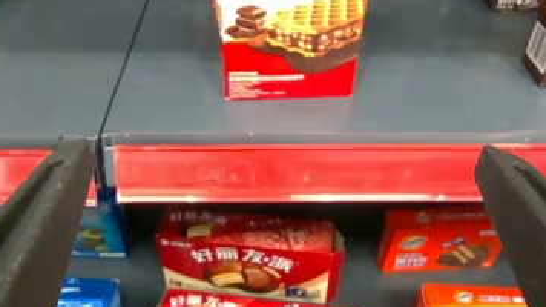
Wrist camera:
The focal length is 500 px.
Prompt: depth of the point at column 485, row 45
A rough figure will do. Spell it out.
Response: Forty-four centimetres.

Prompt: Find the distance between the point at column 226, row 42 and the camera. A rough figure will do. Spell it out.
Response: Thirty-four centimetres.

Prompt: The point at column 66, row 36 is how far from the camera? A rough figure will do. Spell it out.
Response: Forty-five centimetres.

